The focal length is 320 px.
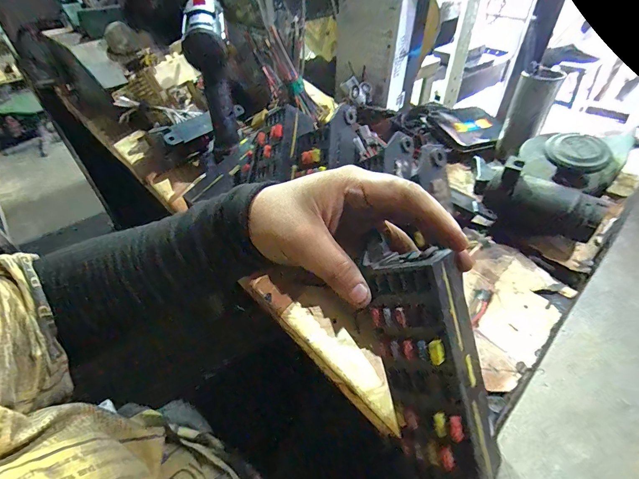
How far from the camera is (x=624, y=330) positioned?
119.5 cm

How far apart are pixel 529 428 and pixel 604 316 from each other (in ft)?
1.90

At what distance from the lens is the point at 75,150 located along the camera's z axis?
1.21m

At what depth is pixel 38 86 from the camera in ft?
3.00

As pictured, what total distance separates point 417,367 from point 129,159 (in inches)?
23.08

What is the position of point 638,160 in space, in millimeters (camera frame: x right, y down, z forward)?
(820, -203, 828)

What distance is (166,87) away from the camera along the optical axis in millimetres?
540

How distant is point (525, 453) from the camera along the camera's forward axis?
3.068 feet

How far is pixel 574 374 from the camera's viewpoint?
1.08 metres

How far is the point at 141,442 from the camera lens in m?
0.25

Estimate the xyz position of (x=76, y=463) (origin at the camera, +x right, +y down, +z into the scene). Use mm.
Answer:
(-146, 134, 192)

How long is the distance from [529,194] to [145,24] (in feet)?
3.01

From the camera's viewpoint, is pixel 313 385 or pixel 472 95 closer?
pixel 313 385

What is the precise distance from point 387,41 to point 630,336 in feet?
4.56

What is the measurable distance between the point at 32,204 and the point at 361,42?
91.17 inches

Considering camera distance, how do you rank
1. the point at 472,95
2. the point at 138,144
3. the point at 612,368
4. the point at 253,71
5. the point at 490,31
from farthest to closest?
the point at 472,95, the point at 490,31, the point at 612,368, the point at 253,71, the point at 138,144

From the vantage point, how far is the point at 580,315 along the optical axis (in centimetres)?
120.3

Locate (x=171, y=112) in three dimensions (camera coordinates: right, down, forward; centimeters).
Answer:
(-23.9, -20.5, 52.1)

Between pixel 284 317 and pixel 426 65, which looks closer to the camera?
pixel 284 317

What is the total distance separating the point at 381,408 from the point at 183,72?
0.59 m

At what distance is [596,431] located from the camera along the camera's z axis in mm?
973

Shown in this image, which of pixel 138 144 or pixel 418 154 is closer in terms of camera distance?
pixel 418 154

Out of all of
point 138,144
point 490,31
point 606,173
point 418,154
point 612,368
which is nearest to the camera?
point 418,154
